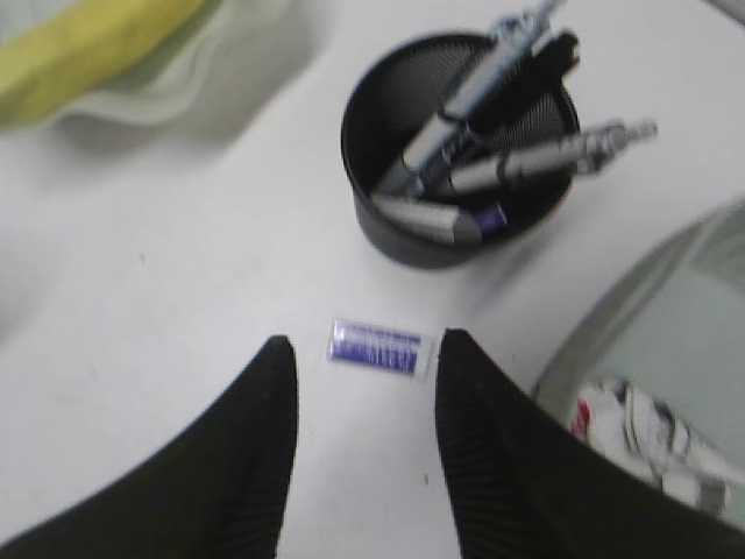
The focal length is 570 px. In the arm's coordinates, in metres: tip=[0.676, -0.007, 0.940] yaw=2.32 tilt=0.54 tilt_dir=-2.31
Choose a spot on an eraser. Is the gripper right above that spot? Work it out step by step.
Eraser: pixel (380, 346)
Going straight down, the gripper lands at: (379, 347)
Error right in the image ≈ 0.001 m
Error up in the image ≈ 0.001 m
Image right, in the arm's axes = (cos(yaw), sin(yaw)) = (cos(2.32), sin(2.32)) = (-0.681, 0.732)
Image up, in the arm's axes = (-sin(yaw), cos(yaw)) = (-0.732, -0.681)
Move = error right × image right + error up × image up = 0.001 × (-0.681, 0.732) + 0.001 × (-0.732, -0.681) = (-0.001, 0.000) m
New position = tip + move = (0.676, -0.007) + (-0.001, 0.000) = (0.675, -0.007) m
Length of the move = √((-0.001)² + 0.000²) = 0.001 m
Lined up (within 0.02 m)? 0.001 < 0.02, so yes
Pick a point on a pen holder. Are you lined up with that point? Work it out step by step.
Pen holder: pixel (461, 151)
Going straight down, the gripper lands at: (379, 347)
Error right in the image ≈ 0.033 m
Error up in the image ≈ 0.077 m
Image right, in the arm's axes = (cos(yaw), sin(yaw)) = (cos(2.32), sin(2.32)) = (-0.681, 0.732)
Image up, in the arm's axes = (-sin(yaw), cos(yaw)) = (-0.732, -0.681)
Move = error right × image right + error up × image up = 0.033 × (-0.681, 0.732) + 0.077 × (-0.732, -0.681) = (-0.079, -0.028) m
New position = tip + move = (0.676, -0.007) + (-0.079, -0.028) = (0.597, -0.035) m
Length of the move = √((-0.079)² + (-0.028)²) = 0.084 m
Lined up (within 0.02 m)? 0.084 ≥ 0.02, so no
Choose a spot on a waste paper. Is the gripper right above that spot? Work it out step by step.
Waste paper: pixel (636, 437)
Going straight down, the gripper lands at: (379, 347)
Error right in the image ≈ 0.110 m
Error up in the image ≈ -0.036 m
Image right, in the arm's axes = (cos(yaw), sin(yaw)) = (cos(2.32), sin(2.32)) = (-0.681, 0.732)
Image up, in the arm's axes = (-sin(yaw), cos(yaw)) = (-0.732, -0.681)
Move = error right × image right + error up × image up = 0.110 × (-0.681, 0.732) + (-0.036) × (-0.732, -0.681) = (-0.049, 0.105) m
New position = tip + move = (0.676, -0.007) + (-0.049, 0.105) = (0.627, 0.098) m
Length of the move = √((-0.049)² + 0.105²) = 0.116 m
Lined up (within 0.02 m)? 0.116 ≥ 0.02, so no
